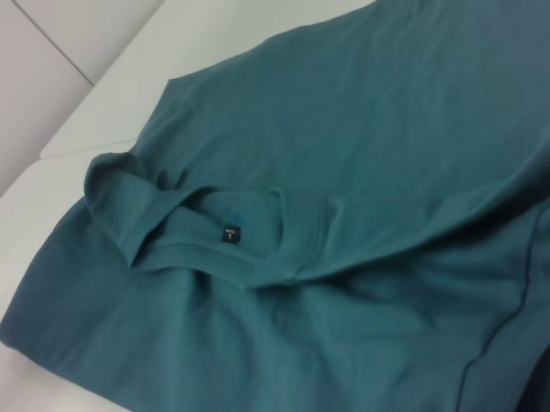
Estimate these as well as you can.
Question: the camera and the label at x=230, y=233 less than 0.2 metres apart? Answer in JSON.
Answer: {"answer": false}

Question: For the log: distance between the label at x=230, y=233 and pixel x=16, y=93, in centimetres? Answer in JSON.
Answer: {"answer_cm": 65.7}

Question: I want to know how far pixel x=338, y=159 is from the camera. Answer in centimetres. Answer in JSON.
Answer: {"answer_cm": 39.9}

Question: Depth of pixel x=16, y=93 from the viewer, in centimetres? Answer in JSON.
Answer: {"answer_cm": 87.7}

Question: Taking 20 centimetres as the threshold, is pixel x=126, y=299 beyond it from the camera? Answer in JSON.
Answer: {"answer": true}

